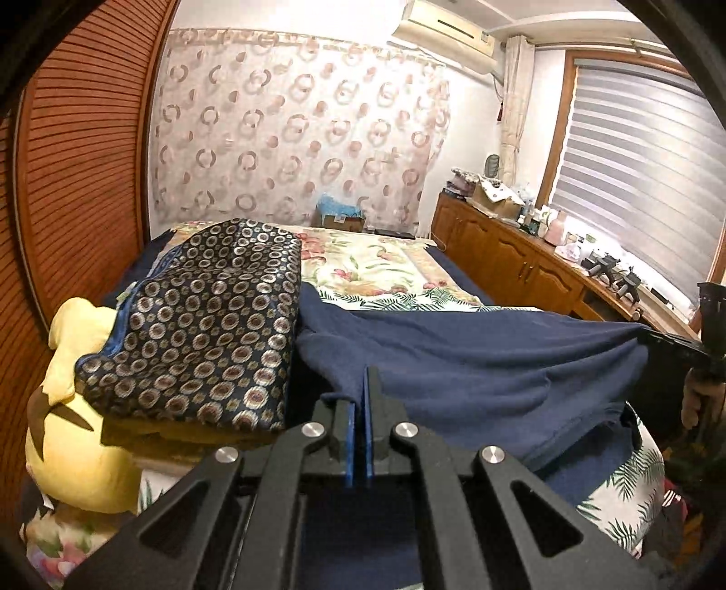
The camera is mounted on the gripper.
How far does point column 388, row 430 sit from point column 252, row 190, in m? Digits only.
2.1
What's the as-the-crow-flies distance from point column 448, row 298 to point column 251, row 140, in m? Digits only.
1.7
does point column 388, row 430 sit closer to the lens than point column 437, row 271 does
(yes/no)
Yes
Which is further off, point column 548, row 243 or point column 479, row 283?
point column 479, row 283
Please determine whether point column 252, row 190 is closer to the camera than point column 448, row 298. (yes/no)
No
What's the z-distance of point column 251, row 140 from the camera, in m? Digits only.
1.6
